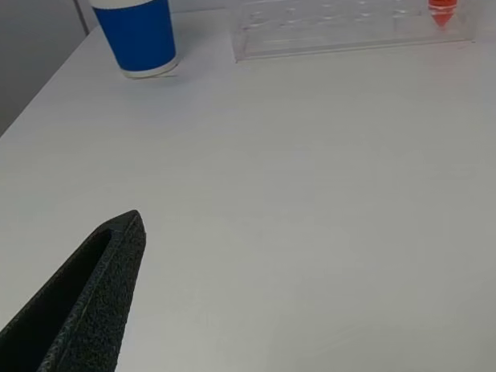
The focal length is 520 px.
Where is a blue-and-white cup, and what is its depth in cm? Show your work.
Location: (127, 1)
Edges: (101, 26), (169, 13)
Apparent span = √((169 − 101)² + (26 − 13)²) = 69 px
Actual span ≈ 6.4 cm
Distance from the camera = focal length × actual span / apparent span = 520 × 6.4 / 69 = 48.2 cm
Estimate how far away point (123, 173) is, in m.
0.39
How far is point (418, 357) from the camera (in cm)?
24.5
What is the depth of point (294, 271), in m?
0.30
